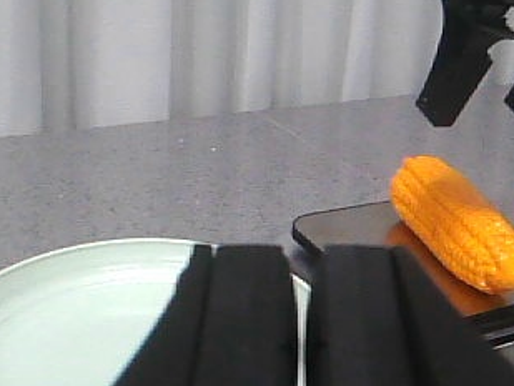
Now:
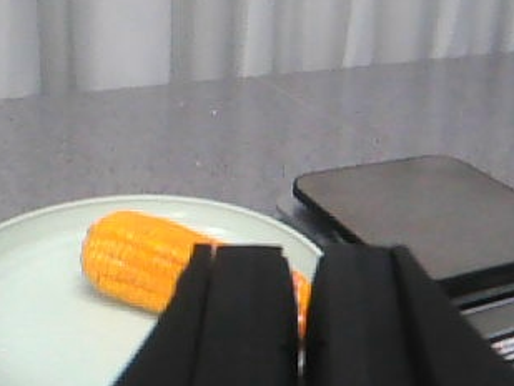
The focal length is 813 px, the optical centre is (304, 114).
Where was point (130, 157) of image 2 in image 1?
[131, 196]
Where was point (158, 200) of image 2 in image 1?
[159, 244]
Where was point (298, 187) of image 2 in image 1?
[297, 228]
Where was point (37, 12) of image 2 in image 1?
[39, 51]
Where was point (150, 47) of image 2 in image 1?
[150, 84]
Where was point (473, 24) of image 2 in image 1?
hidden
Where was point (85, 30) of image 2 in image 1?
[86, 68]
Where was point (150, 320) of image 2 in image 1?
hidden
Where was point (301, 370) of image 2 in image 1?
on the gripper
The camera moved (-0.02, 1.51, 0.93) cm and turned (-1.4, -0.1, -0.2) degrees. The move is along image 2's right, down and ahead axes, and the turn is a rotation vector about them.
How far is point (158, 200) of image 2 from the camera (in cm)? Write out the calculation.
Match in image 1: (159, 244)
Lens distortion: small
Without the rotation = (159, 244) rotated by (1.4, 0.1, 0.2) degrees = (161, 223)
Shift in y = 223 - 200 = 23 px
Pixels from centre = 223 - 114 = 109 px
Depth = (focal length * move down - pixels from centre * move ahead) / shift = (813 * 1.51 - 109 * 0.93) / 23 = (1227.63 - 101.37) / 23 = 1126.26 / 23 = 49.0 cm
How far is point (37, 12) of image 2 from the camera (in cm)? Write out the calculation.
Match in image 1: (39, 51)
Lens distortion: small
Without the rotation = (39, 51) rotated by (1.4, 0.1, 0.2) degrees = (40, 30)
Shift in y = 30 - 12 = 18 px
Pixels from centre = 30 - 114 = -84 px
Depth = (focal length * move down - pixels from centre * move ahead) / shift = (813 * 1.51 - (-84) * 0.93) / 18 = (1227.63 - (-78.12)) / 18 = 1305.75 / 18 = 72.5 cm
